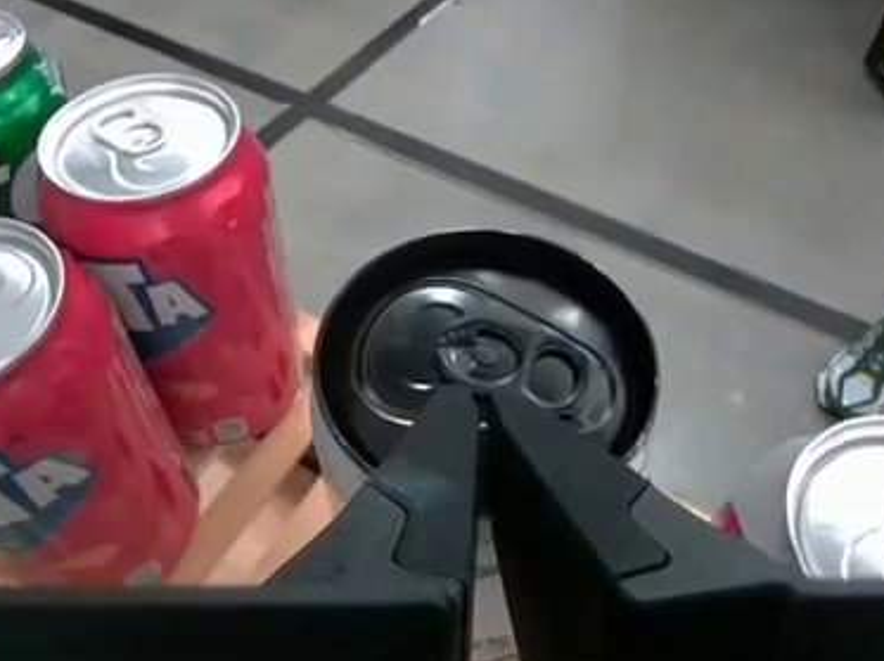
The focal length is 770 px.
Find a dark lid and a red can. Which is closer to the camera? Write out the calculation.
Dark lid: pixel (482, 311), depth ~ 13.1 cm
Red can: pixel (150, 157), depth ~ 20.5 cm
Comparison: 13.1 < 20.5
Answer: dark lid
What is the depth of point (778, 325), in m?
1.592
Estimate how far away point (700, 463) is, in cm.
140.3
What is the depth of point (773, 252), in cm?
171.9
